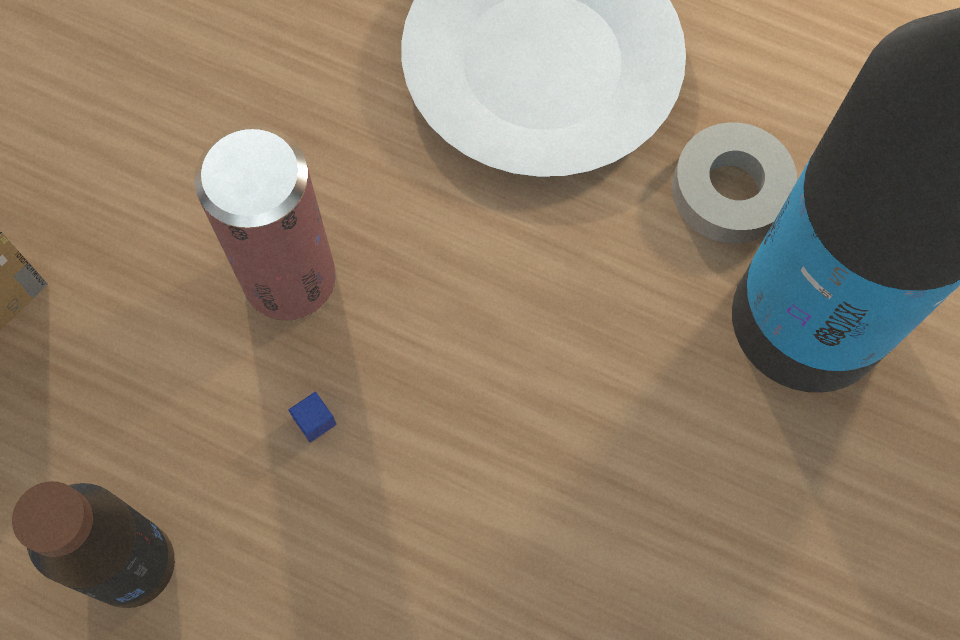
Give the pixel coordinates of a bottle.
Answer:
[93, 543]

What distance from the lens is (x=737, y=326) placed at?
0.667 meters

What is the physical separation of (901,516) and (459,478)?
0.237 metres

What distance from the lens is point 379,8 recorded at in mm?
746

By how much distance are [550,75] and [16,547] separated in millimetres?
404

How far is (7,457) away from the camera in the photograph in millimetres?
646

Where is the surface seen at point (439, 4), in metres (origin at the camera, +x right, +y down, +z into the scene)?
(-0.025, -0.193, 0.732)

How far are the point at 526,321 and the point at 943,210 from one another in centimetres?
27.4

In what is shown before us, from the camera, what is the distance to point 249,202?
55.2 centimetres

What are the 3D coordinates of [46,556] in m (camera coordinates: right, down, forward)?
(-0.187, 0.102, 0.516)

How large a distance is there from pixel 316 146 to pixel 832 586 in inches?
15.04

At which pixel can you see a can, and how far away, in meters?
[267, 220], 0.552 meters

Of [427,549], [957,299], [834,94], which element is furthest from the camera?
[834,94]

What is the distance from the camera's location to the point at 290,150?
561 mm

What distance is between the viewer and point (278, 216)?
55.3cm

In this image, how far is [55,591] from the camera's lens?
0.622m

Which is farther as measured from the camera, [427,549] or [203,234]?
[203,234]

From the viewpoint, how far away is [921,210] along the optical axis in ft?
1.489

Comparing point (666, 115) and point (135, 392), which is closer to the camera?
point (135, 392)
